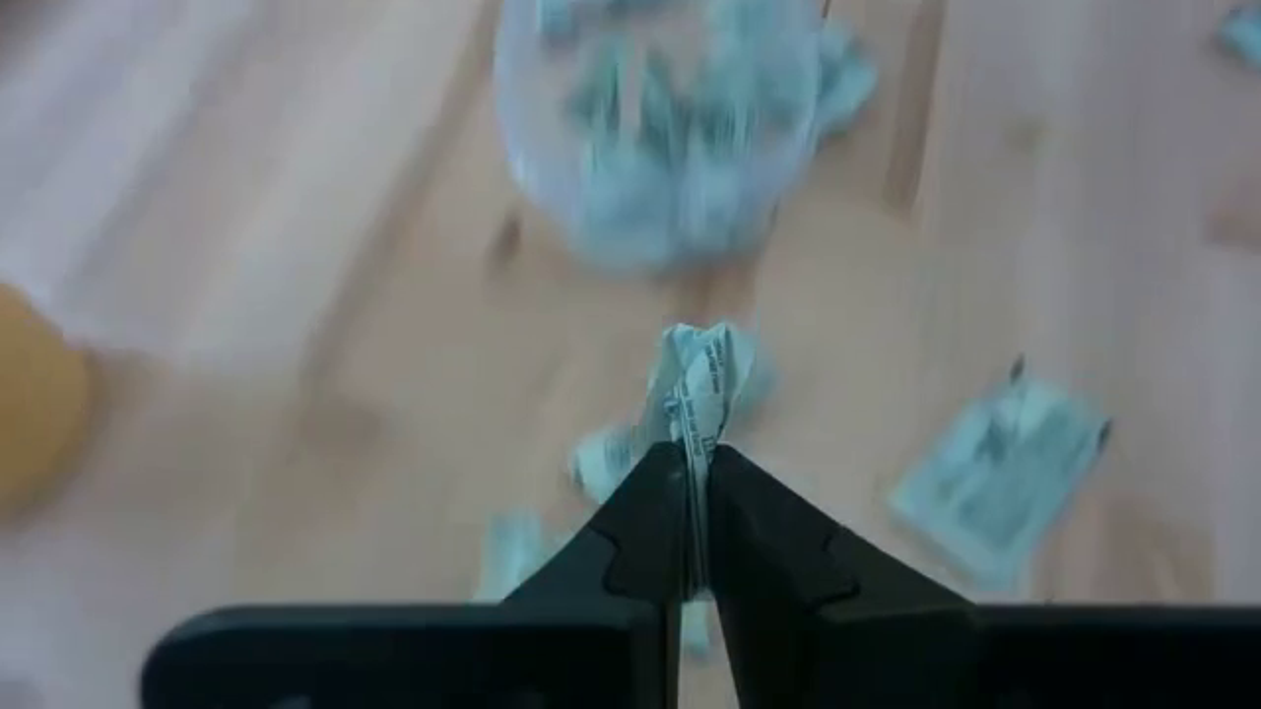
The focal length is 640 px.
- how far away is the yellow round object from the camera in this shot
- Maybe 0.178 meters.
